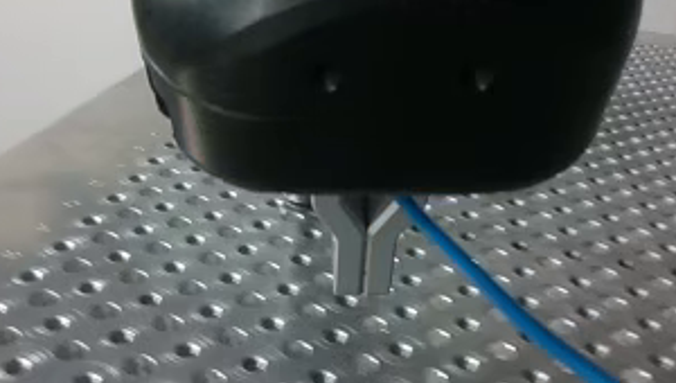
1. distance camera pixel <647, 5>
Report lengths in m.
Roughly 1.104 m from the viewpoint.
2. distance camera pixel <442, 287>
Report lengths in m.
Roughly 0.239 m from the viewpoint.
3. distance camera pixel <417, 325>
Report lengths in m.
Roughly 0.216 m from the viewpoint.
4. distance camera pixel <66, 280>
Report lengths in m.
Roughly 0.217 m from the viewpoint.
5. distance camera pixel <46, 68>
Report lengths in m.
Roughly 1.327 m from the viewpoint.
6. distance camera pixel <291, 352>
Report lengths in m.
Roughly 0.199 m from the viewpoint.
